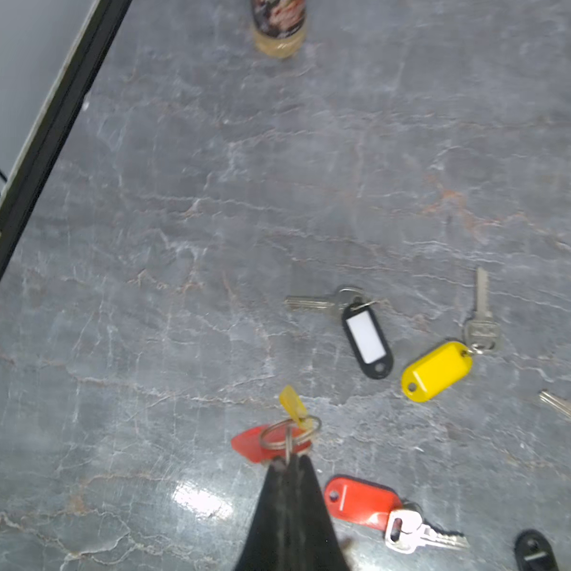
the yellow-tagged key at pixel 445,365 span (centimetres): 4.8
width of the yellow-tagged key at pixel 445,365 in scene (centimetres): 2.3
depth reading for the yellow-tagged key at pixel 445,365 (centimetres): 20.4
